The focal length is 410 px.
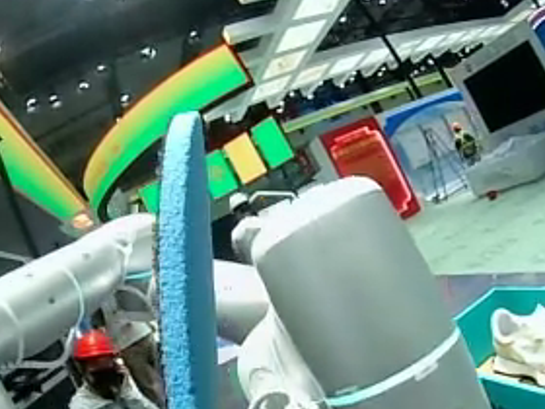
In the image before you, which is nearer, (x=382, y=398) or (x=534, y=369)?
(x=382, y=398)

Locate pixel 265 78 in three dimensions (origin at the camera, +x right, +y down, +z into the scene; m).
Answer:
(-0.086, -2.848, 9.052)

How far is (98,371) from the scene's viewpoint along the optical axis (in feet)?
5.819

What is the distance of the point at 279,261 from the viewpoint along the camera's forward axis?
0.746 ft

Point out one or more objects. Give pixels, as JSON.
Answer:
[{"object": "insole", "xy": [185, 328]}]

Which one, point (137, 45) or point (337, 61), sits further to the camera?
point (337, 61)

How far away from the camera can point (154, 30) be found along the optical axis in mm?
6857

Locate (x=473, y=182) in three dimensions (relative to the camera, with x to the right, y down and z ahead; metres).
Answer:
(3.530, -0.529, 6.646)

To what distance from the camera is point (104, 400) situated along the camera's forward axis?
1793mm

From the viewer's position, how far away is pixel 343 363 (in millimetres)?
209

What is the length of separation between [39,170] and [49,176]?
0.848ft

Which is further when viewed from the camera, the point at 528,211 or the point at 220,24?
the point at 220,24

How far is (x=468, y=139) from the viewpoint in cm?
771.3

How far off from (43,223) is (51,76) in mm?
3041

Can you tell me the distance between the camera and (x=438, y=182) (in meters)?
8.037

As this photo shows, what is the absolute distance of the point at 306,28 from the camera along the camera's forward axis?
8417 mm

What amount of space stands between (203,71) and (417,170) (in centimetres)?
463.7

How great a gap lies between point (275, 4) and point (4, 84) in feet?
17.190
